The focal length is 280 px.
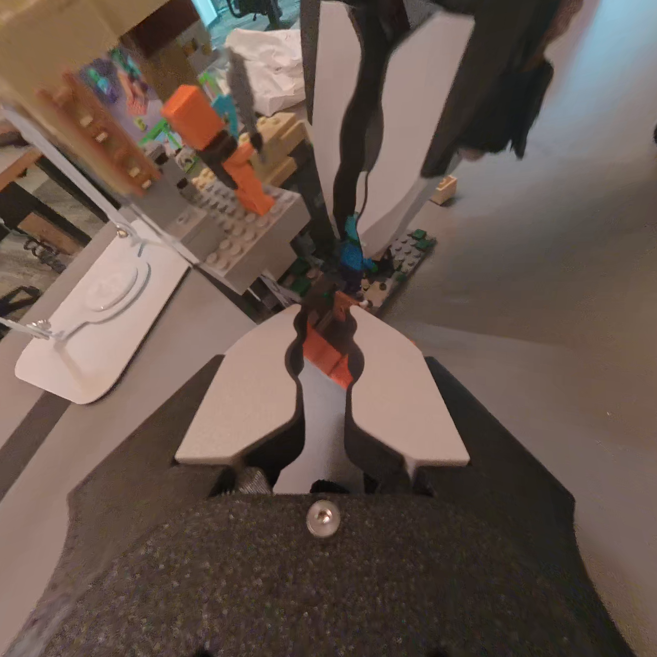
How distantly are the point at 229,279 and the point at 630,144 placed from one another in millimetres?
284

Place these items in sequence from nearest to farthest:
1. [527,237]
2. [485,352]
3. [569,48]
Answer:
[485,352], [527,237], [569,48]

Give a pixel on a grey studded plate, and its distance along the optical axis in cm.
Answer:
[248, 231], 11.3 cm

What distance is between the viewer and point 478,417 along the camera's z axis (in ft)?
0.241

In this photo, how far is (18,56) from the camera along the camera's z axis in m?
0.067

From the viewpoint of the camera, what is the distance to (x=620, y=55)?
239mm

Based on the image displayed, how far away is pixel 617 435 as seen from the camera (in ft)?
0.401

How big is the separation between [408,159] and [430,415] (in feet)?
0.303

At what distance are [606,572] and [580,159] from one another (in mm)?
247

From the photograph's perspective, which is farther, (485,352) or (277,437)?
(485,352)

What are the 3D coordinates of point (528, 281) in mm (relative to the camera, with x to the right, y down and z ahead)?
(122, -29, 169)

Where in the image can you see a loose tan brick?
(444, 190)

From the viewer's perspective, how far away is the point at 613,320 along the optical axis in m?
0.144

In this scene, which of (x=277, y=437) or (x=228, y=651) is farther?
(x=277, y=437)

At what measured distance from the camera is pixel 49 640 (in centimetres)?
3.9

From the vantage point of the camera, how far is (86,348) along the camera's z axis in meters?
0.268

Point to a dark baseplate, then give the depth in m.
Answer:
(405, 263), 0.199 m

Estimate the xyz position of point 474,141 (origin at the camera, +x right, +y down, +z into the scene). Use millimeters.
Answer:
(55, -71, 104)

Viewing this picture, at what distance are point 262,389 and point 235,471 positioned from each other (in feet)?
0.076

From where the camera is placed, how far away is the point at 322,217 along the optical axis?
0.191m

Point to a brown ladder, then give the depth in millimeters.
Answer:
(103, 135), 86 millimeters
